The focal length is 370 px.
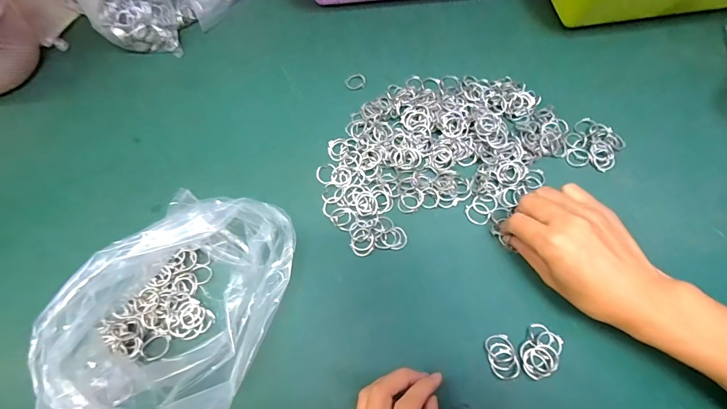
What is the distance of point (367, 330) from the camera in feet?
1.056

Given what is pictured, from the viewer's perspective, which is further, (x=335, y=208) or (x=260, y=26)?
(x=260, y=26)

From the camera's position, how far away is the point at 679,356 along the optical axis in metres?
0.249

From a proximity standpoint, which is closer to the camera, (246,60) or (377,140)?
(377,140)

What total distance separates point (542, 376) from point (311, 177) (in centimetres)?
26.5

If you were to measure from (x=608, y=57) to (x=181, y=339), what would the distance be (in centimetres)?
52.4

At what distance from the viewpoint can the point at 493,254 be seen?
0.338 metres

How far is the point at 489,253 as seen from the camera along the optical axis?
1.108ft

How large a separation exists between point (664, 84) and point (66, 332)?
1.845ft

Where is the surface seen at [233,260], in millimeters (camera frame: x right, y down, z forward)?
(-117, 50, 336)

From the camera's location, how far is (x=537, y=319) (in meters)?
0.312

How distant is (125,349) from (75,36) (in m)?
0.407

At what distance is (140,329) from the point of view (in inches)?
12.54

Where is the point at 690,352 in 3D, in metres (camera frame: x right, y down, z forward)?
(0.213, 0.096, 0.244)

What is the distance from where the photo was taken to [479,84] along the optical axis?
1.350ft

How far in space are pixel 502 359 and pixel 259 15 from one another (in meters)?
0.473

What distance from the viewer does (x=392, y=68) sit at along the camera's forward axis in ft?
1.419

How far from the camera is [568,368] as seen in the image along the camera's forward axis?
0.966 feet

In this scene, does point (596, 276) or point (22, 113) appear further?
point (22, 113)

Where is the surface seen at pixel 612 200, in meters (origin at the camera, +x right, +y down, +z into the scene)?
(0.240, -0.004, 0.360)

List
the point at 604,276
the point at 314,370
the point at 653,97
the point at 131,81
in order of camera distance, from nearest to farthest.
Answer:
1. the point at 604,276
2. the point at 314,370
3. the point at 653,97
4. the point at 131,81

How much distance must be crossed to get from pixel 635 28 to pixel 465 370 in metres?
0.437

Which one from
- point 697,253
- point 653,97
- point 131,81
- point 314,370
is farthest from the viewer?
point 131,81
